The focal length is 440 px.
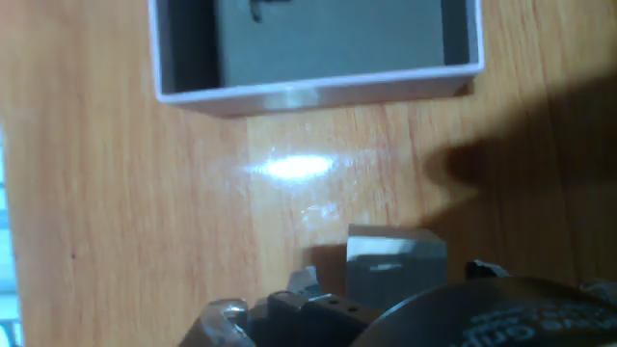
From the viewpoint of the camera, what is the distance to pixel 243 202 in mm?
328

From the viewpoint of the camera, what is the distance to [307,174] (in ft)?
1.06

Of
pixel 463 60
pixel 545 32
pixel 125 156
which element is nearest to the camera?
pixel 463 60

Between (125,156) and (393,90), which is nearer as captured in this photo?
(393,90)

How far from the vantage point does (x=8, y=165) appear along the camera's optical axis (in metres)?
0.34

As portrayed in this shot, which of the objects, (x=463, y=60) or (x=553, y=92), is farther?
(x=553, y=92)

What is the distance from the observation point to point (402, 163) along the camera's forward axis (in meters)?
0.32

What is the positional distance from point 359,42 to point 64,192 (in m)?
0.25

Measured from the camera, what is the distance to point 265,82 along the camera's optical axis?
32.0 cm

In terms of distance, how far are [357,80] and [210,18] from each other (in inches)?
5.55

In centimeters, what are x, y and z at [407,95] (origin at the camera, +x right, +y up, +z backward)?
(6.2, 5.4, -29.4)

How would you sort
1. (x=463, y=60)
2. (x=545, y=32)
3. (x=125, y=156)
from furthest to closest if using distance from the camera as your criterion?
(x=125, y=156) → (x=545, y=32) → (x=463, y=60)

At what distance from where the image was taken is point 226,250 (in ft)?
1.08

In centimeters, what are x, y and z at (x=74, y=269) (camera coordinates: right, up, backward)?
(-18.6, -7.2, -34.0)

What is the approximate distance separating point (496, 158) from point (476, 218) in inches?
1.76

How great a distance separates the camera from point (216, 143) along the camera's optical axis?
32.8 cm

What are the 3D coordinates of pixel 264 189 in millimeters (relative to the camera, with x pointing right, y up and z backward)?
(-38, -10, -326)

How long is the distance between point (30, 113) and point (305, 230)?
0.760 ft

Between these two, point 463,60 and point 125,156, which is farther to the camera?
point 125,156

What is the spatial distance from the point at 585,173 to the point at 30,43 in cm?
42.3

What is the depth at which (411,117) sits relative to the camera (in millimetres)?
316

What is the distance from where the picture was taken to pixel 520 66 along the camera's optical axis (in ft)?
1.01
